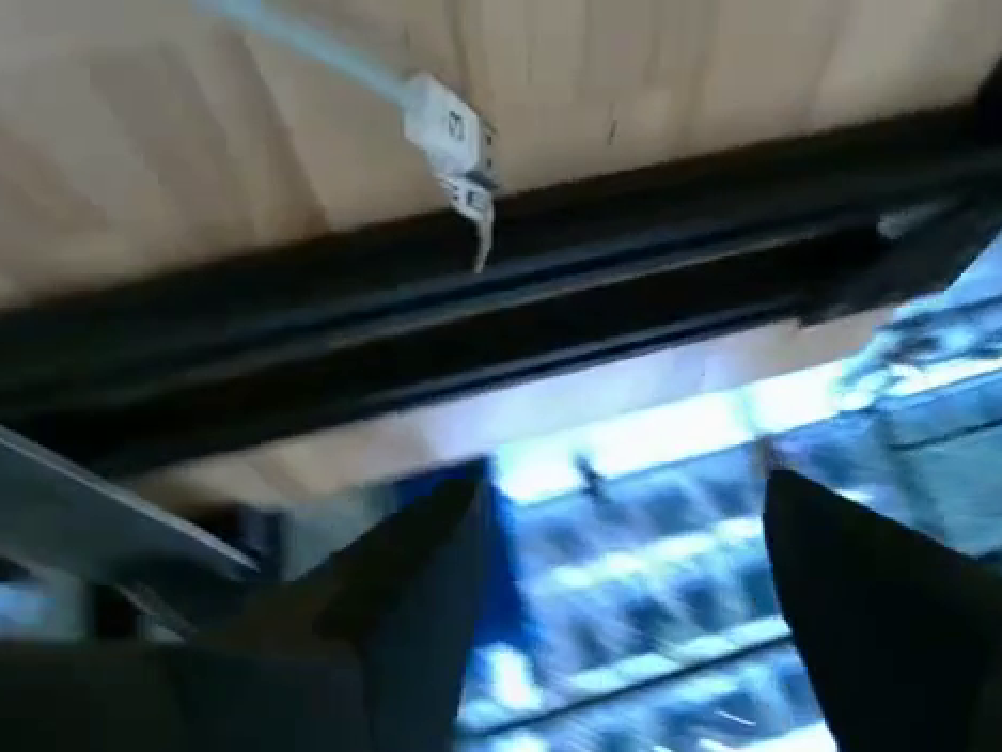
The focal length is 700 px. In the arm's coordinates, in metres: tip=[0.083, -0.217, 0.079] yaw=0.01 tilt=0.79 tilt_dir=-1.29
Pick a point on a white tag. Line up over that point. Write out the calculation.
White tag: pixel (445, 124)
Where the gripper would land: (494, 79)
Offset right in the image ≈ -0.013 m
Offset up in the image ≈ -0.001 m
Image right, in the arm's axes = (cos(yaw), sin(yaw)) = (cos(0.01), sin(0.01)) = (1.000, 0.010)
Image up, in the arm's axes = (-sin(yaw), cos(yaw)) = (-0.010, 1.000)
Move = offset right · image right + offset up · image up = -0.013 · (1.000, 0.010) + (-0.001) · (-0.010, 1.000) = (-0.013, -0.001) m
Target = tip + move = (0.083, -0.217) + (-0.013, -0.001) = (0.070, -0.218) m
Distance to move = √((-0.013)² + (-0.001)²) = 0.013 m
Lined up already (within 0.02 m)? 0.013 < 0.02, so yes
